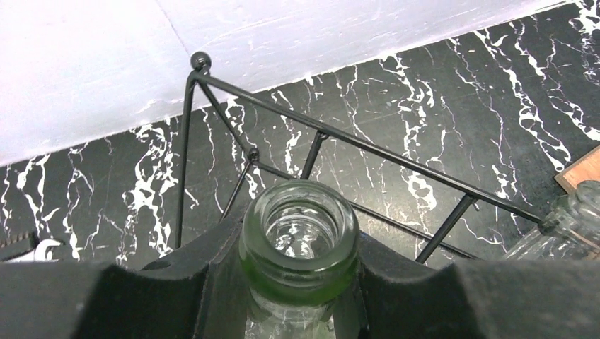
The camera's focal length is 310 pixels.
Which would the camera see as farther away: the wine bottle at (x=299, y=236) or the point at (x=90, y=92)?
A. the wine bottle at (x=299, y=236) B. the point at (x=90, y=92)

B

At what distance from the camera does the point at (x=245, y=316) appear?
A. 0.197 meters B. 0.356 meters C. 0.110 meters

C

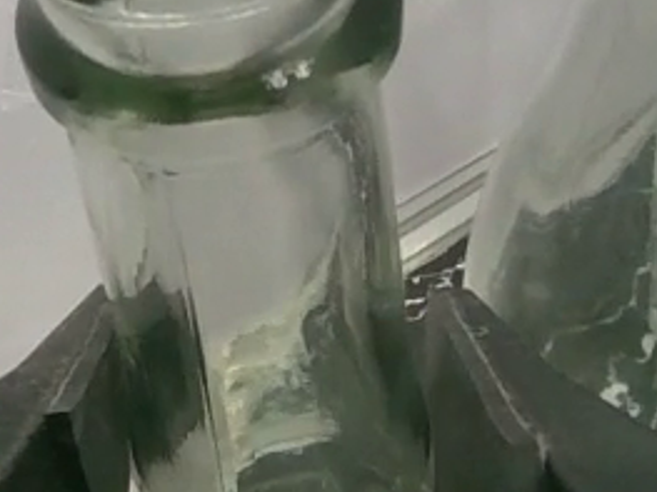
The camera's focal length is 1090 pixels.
Which would the camera see as farther away: the point at (x=28, y=250) or the point at (x=208, y=21)?
A. the point at (x=28, y=250) B. the point at (x=208, y=21)

A

At what distance from the camera does the point at (x=540, y=33) appear?
A. 0.499 meters B. 1.008 meters

A

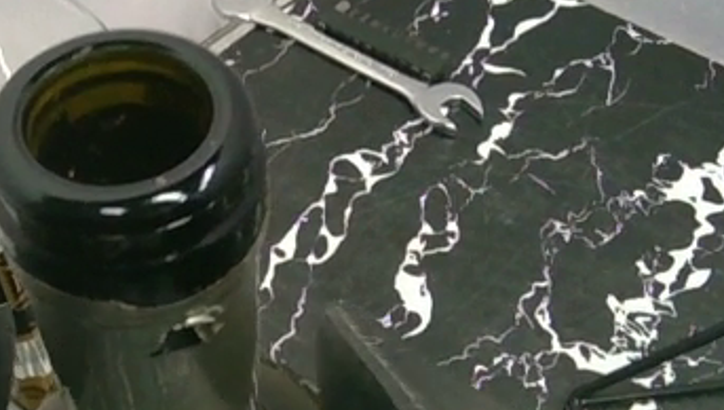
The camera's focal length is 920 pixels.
At what distance from the camera does the wrench at (x=345, y=49) appear?
A. 0.060 meters B. 0.521 meters C. 0.253 meters D. 0.123 meters

B

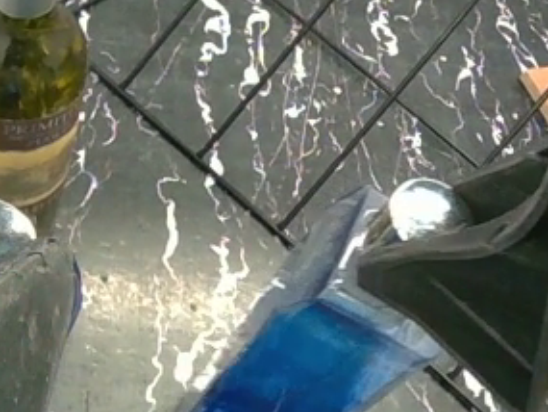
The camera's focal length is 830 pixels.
At what distance from the camera does the point at (x=274, y=368) appear?
A. 0.362 meters B. 0.653 meters C. 0.201 meters D. 0.112 meters

A

